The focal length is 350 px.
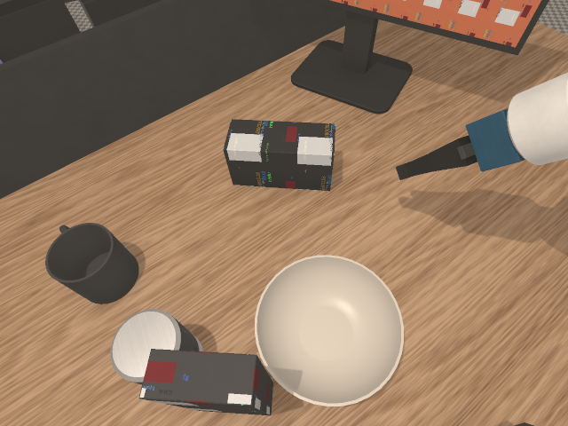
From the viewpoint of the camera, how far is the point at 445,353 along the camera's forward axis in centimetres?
45.0

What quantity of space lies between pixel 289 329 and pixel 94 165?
1.534 feet

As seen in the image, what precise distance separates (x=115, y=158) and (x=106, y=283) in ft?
0.925

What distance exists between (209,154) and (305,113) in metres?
0.208

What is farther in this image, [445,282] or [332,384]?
[445,282]

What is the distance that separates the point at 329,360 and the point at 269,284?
124 mm

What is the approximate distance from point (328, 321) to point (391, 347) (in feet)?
0.287

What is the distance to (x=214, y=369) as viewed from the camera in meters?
0.276

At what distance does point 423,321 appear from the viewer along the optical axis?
0.472 metres

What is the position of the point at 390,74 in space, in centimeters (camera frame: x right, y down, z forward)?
(22.3, -28.9, 73.0)

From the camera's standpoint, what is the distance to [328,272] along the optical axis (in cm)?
48.6

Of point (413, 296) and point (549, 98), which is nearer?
point (549, 98)

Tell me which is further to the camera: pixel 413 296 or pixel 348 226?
pixel 348 226

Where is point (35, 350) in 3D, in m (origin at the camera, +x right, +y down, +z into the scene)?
(-0.338, 0.186, 0.476)

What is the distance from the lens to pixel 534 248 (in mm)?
521

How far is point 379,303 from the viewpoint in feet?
1.505

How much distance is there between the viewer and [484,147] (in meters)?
0.354

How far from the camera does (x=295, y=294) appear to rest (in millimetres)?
486

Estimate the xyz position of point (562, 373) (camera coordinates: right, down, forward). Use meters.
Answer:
(0.343, 0.197, 0.432)

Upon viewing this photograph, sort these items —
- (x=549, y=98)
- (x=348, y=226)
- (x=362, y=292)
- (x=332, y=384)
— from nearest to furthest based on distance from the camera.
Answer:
(x=549, y=98) → (x=332, y=384) → (x=362, y=292) → (x=348, y=226)

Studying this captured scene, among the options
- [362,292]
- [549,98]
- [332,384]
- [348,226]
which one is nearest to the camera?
[549,98]

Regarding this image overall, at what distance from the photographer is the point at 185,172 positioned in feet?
2.061

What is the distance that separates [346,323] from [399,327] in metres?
0.076
